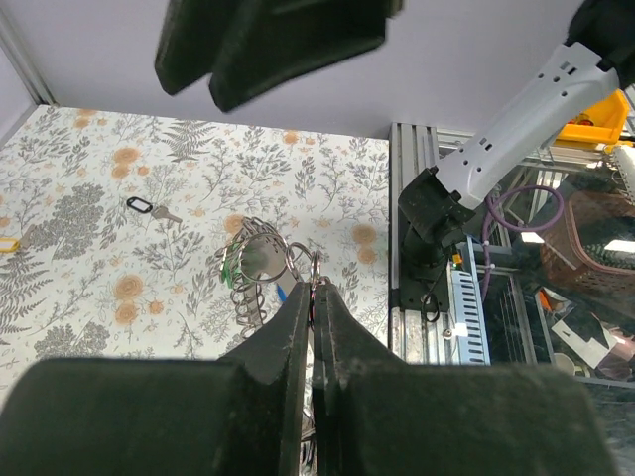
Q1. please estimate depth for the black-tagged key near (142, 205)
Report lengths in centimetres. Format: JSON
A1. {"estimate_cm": 62.9}

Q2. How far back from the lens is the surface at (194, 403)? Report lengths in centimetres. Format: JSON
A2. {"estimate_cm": 3.1}

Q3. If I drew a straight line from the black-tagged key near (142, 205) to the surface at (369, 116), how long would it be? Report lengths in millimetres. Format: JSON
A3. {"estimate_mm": 463}

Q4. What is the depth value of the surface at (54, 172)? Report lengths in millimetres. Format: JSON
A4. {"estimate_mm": 664}

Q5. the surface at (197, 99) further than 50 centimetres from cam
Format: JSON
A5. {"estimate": true}

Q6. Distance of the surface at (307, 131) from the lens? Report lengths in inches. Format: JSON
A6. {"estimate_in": 32.5}

